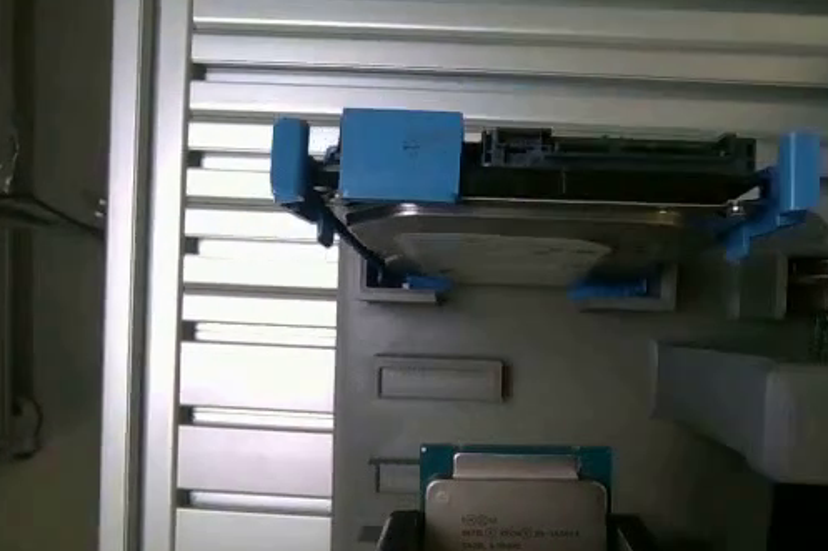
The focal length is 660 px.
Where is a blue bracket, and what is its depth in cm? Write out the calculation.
Pixel: (790, 182)
Edge pixels: (761, 190), (805, 217)
Span in the image = √((805 − 761)² + (217 − 190)²) = 52 px
Real span ≈ 1.1 cm
Distance = focal length × real span ÷ span in the image = 660 × 1.1 ÷ 52 = 14.0 cm
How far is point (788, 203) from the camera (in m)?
0.13
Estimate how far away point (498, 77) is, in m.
0.30
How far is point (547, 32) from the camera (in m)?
0.30
